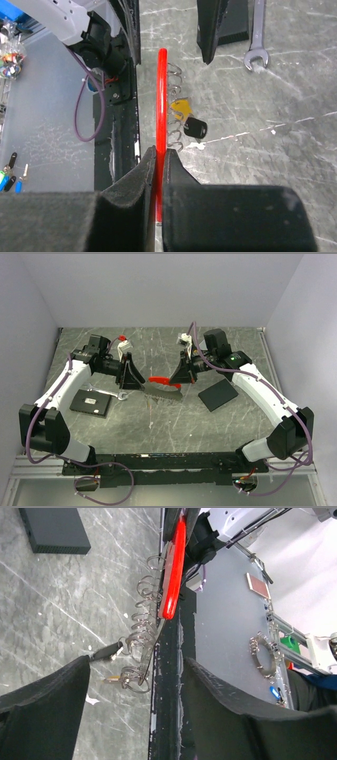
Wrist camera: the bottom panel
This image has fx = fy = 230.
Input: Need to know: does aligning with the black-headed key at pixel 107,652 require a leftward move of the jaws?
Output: yes
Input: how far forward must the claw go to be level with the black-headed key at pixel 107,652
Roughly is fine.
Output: The forward offset of the black-headed key at pixel 107,652 from the gripper's fingertips along the gripper's pointing direction is 0.15 m.
